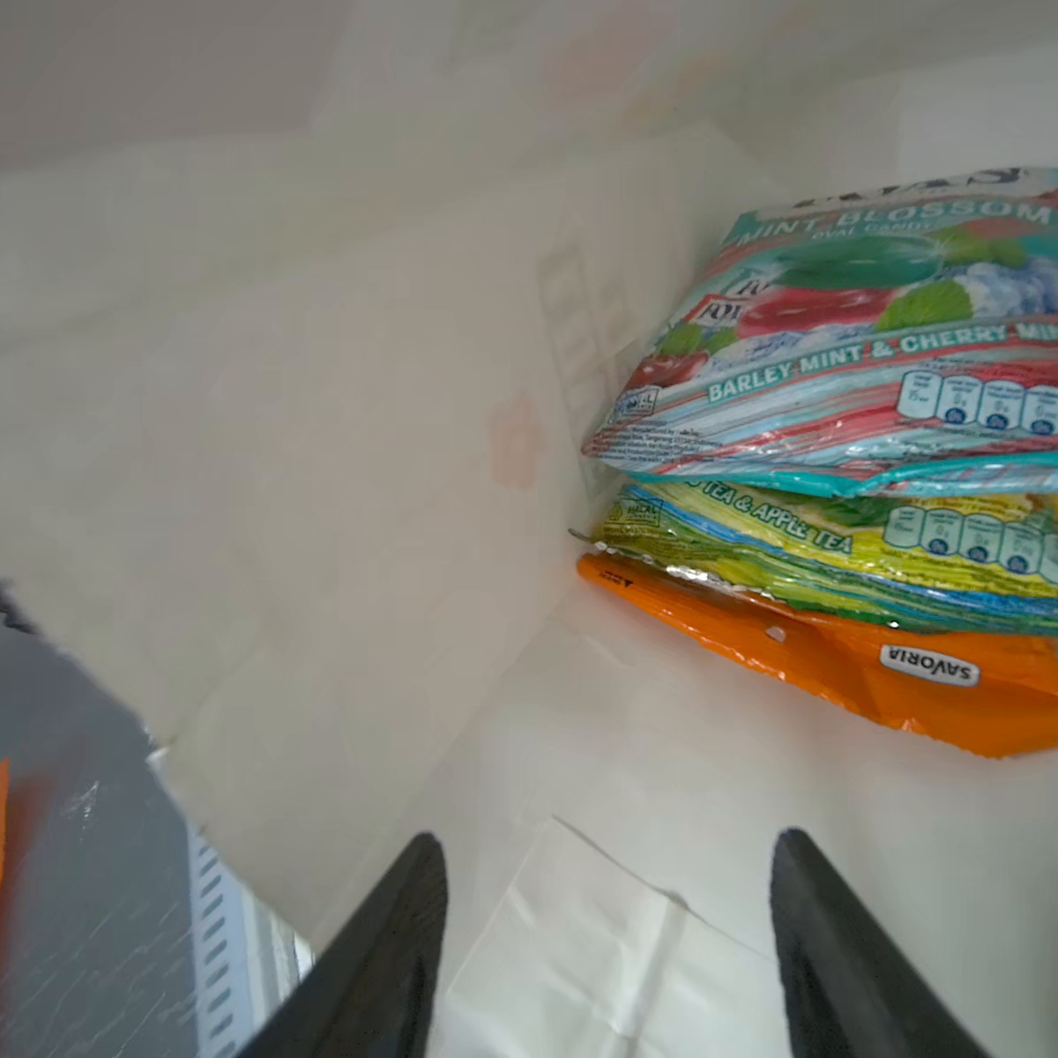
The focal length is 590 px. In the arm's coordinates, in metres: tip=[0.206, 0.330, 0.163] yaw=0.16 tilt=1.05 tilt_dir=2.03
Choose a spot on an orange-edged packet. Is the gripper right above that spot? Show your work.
Orange-edged packet: at (965, 689)
Going straight down, the gripper lands at: (736, 867)
Gap right in the picture ≈ 0.063 m
Gap up in the picture ≈ 0.039 m
Picture right, in the arm's axes = (cos(yaw), sin(yaw)) = (cos(0.16), sin(0.16)) = (0.987, 0.159)
Picture up, in the arm's axes = (-sin(yaw), cos(yaw)) = (-0.159, 0.987)
Move = gap right * picture right + gap up * picture up = 0.063 * (0.987, 0.159) + 0.039 * (-0.159, 0.987) = (0.056, 0.049) m
Target = tip + move = (0.206, 0.330) + (0.056, 0.049) = (0.262, 0.379) m
Length of the move = sqrt(0.056^2 + 0.049^2) = 0.074 m
Lined up (within 0.02 m)? 0.074 >= 0.02, so no
